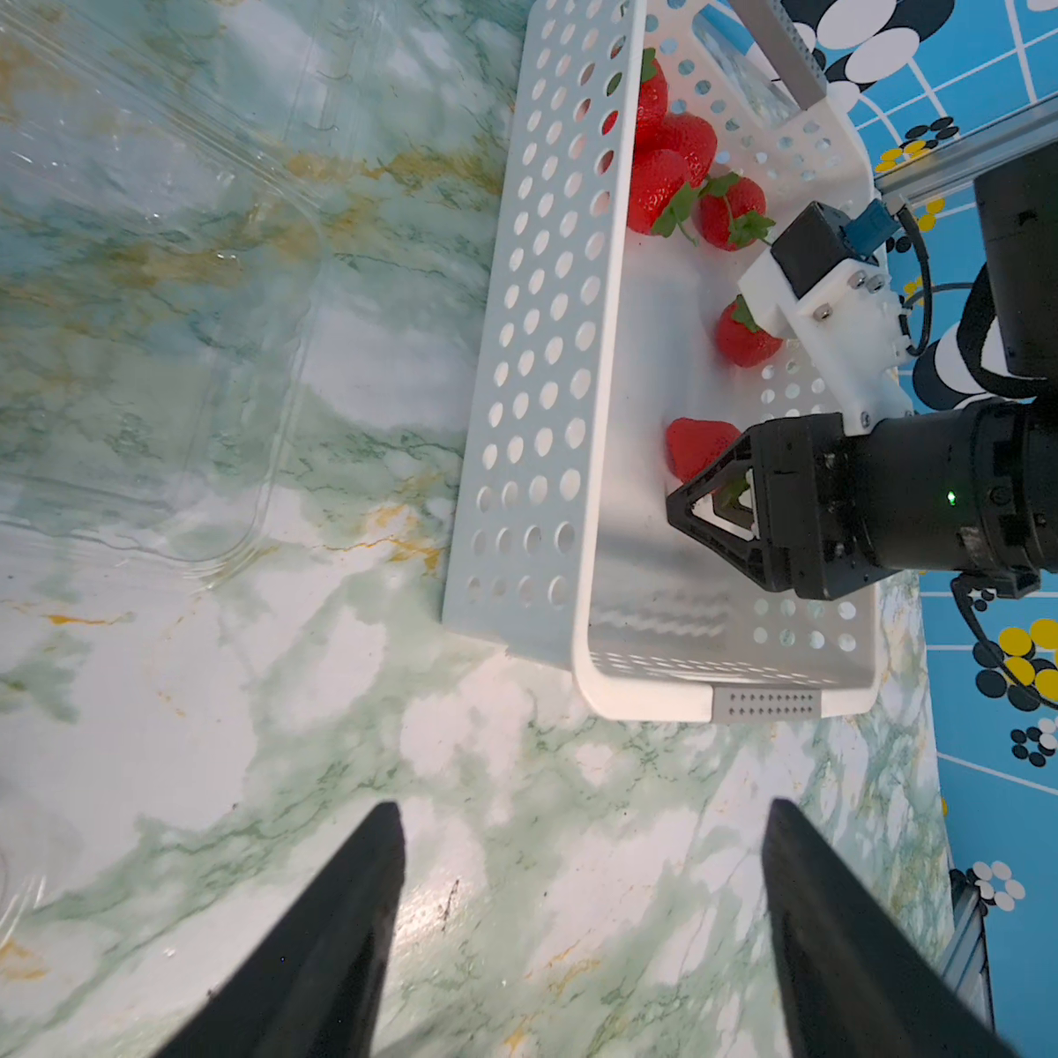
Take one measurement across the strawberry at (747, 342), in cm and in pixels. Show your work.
Actual size ≈ 3.5 cm
Endpoints: (722, 313), (764, 361)
Apparent size = √((764 - 722)² + (361 - 313)²) = 64 px
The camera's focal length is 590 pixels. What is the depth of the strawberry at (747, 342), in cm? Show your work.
Distance = focal length × actual size / apparent size = 590 × 3.5 / 64 = 32.3 cm
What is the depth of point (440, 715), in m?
0.215
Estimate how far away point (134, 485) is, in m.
0.157
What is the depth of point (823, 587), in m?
0.224
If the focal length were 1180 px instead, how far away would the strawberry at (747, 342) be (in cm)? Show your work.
Distance = focal length × actual size / apparent size = 1180 × 3.5 / 64 = 64.5 cm
